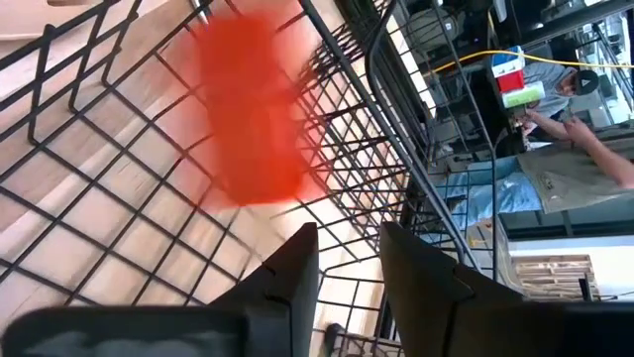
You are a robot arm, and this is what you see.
Q: Pixel (429, 336) and pixel (84, 293): how much farther off is the second one? I need it in meters. Format: JSON
A: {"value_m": 0.09}
Q: I want to know how far pixel (52, 102) is from the camera. I need it in meters. Format: JSON
A: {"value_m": 0.16}
Q: Which one's further back, pixel (440, 291) or pixel (94, 219)? Format: JSON
A: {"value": "pixel (94, 219)"}
